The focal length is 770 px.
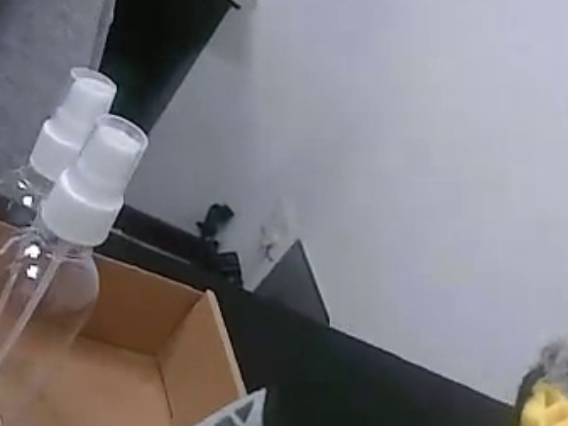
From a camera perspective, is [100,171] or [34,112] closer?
[100,171]

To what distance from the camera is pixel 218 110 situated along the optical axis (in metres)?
1.49

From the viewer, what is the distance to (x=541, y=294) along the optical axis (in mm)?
997

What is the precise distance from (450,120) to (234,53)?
45.4cm

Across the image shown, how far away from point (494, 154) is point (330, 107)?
410 millimetres

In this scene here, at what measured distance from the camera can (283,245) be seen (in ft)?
4.83

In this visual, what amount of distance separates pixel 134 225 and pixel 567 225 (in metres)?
0.85

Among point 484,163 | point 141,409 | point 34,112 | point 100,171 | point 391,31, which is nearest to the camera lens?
point 100,171

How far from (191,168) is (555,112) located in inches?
28.29

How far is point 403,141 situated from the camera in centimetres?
129.4

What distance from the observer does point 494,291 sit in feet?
3.47

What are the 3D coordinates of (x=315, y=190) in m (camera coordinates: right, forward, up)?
(0.058, 1.415, 0.042)

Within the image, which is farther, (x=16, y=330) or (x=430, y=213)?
(x=430, y=213)

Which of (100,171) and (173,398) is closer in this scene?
(100,171)

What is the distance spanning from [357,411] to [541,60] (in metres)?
0.78

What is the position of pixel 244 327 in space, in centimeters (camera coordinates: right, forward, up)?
(-2.8, 53.3, -7.9)

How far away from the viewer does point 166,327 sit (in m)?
0.44

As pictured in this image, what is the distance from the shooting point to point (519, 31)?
1181 millimetres

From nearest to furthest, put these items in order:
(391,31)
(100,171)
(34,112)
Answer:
(100,171) < (34,112) < (391,31)

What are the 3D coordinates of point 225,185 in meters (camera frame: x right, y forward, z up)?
(-0.114, 1.543, 0.054)

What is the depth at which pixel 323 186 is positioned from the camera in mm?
1402

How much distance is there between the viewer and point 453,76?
4.119 feet

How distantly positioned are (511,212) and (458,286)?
5.21 inches
